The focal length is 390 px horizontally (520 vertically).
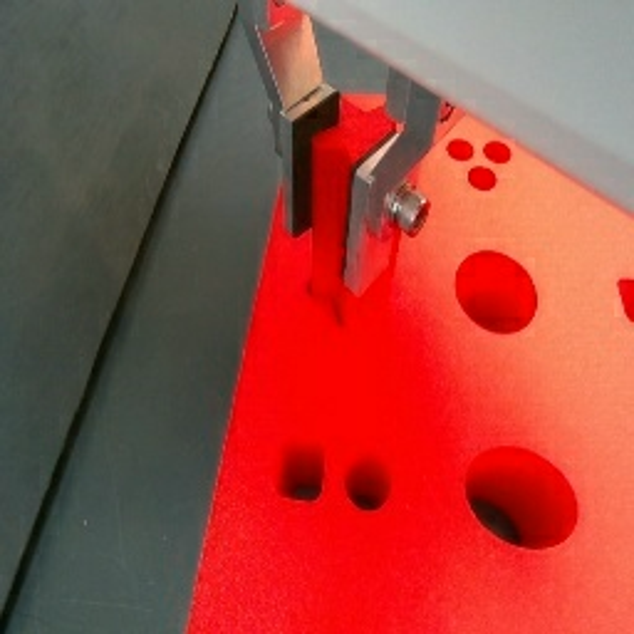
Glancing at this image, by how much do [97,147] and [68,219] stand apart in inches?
1.90

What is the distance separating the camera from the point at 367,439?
0.491 ft

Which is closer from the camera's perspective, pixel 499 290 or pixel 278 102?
pixel 278 102

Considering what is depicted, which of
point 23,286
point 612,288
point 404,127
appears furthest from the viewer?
point 23,286

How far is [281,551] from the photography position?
0.131 m

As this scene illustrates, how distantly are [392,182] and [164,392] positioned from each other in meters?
0.167

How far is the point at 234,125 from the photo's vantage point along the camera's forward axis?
33.0 centimetres

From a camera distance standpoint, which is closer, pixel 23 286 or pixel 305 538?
pixel 305 538

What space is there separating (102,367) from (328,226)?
0.552 feet

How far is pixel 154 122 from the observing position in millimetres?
302

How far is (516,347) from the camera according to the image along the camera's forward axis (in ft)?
0.531

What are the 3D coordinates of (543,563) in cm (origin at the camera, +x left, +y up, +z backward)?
(-7.7, -6.0, -12.7)

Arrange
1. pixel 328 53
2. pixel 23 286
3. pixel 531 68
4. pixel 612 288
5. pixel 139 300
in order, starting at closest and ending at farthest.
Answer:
1. pixel 531 68
2. pixel 612 288
3. pixel 23 286
4. pixel 139 300
5. pixel 328 53

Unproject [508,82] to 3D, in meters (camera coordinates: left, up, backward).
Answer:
(-0.033, 0.029, -0.063)

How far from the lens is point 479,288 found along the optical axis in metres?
0.196

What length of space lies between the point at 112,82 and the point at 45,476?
0.205 m

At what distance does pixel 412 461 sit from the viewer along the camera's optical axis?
145 millimetres

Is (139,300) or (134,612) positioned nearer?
(134,612)

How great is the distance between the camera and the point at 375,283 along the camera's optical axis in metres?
0.165

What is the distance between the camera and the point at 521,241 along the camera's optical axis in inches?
7.32

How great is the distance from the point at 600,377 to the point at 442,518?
0.080 m

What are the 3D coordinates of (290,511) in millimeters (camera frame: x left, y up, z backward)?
(7, -51, -138)

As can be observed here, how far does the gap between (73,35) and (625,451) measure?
35.2cm
